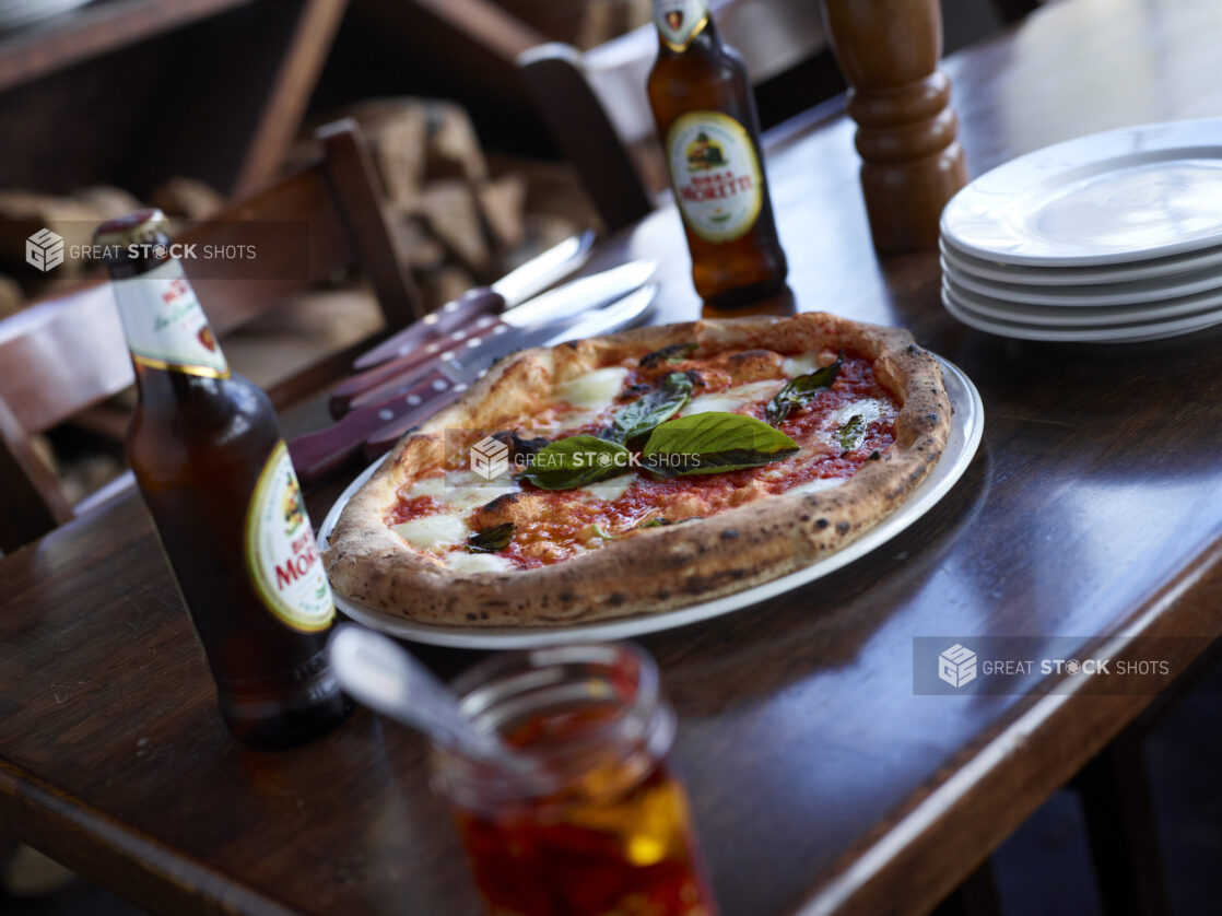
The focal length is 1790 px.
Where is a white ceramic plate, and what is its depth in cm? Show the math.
Location: (705, 608)
Edges: (353, 618), (970, 461)
Span in the image = √((970 - 353)² + (618 - 461)²) = 637 px
True span ≈ 26.7 cm
Distance from the camera = focal length · true span / span in the image = 1790 · 26.7 / 637 = 75.0 cm
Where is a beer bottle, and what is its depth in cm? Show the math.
Location: (223, 500)
Edges: (131, 218), (300, 741)
Span in the image = √((300 - 131)² + (741 - 218)²) = 550 px
True span ≈ 21.7 cm
Distance from the camera = focal length · true span / span in the image = 1790 · 21.7 / 550 = 70.6 cm
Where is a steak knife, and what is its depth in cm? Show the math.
Location: (446, 387)
Edges: (296, 460), (655, 289)
Span in the image = √((655 - 296)² + (460 - 289)²) = 398 px
True span ≈ 22.6 cm
Distance from the camera = focal length · true span / span in the image = 1790 · 22.6 / 398 = 101.6 cm
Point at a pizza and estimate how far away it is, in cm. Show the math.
Location: (642, 474)
Edges: (324, 558), (944, 391)
Span in the image = √((944 - 324)² + (558 - 391)²) = 642 px
True span ≈ 29.8 cm
Distance from the camera = focal length · true span / span in the image = 1790 · 29.8 / 642 = 83.1 cm
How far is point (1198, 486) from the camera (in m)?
0.755
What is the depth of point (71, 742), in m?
0.786
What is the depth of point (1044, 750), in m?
0.663
